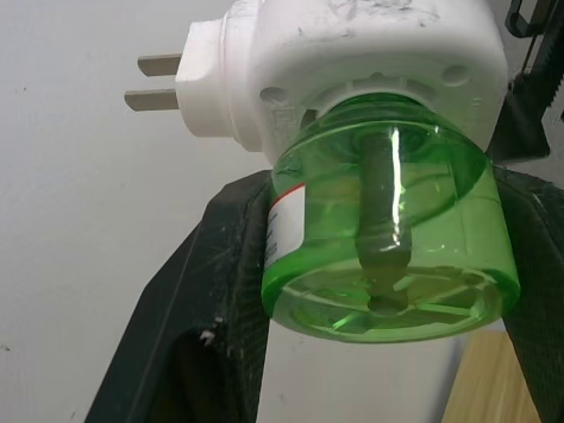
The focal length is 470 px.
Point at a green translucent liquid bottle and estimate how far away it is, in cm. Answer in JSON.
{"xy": [389, 250], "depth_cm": 6.3}
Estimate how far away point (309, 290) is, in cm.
6.9
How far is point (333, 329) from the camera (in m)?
0.078
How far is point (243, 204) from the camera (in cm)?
7.4
